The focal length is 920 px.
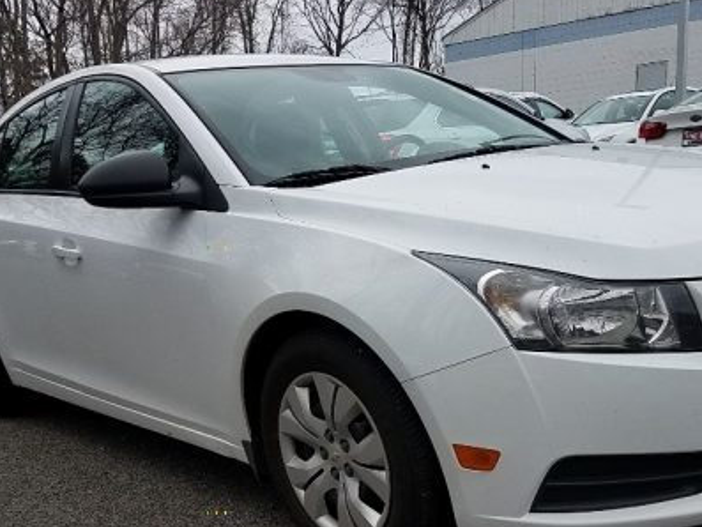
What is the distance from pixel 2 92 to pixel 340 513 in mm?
25631

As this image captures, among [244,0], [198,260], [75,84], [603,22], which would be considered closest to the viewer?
[198,260]

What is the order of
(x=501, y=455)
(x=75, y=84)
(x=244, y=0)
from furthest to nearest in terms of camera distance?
(x=244, y=0) > (x=75, y=84) > (x=501, y=455)

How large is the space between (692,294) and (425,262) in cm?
65

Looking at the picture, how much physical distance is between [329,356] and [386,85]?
1.59 metres

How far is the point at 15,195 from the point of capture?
4.17 meters

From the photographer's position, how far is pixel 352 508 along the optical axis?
100 inches

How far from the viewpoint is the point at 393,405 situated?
235cm

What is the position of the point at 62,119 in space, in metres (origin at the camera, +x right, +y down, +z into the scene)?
(-1.21, -0.60, 4.03)

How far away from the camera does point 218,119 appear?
3.22 metres

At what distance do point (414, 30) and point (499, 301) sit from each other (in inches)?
1751

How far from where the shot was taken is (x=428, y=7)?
44464 millimetres

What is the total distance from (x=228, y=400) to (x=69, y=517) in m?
0.86

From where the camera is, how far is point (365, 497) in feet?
8.30

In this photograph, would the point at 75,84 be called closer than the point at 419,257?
No

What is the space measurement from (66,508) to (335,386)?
1425mm

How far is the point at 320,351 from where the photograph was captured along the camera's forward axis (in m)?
2.55

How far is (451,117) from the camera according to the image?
3631 millimetres

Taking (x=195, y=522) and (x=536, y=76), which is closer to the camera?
(x=195, y=522)

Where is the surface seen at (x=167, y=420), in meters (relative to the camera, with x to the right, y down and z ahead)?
(-0.64, 0.55, 3.25)

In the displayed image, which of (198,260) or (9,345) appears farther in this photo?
(9,345)

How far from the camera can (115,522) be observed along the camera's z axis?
3.23m

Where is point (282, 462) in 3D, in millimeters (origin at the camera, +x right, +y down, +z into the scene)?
(-209, 607, 2798)
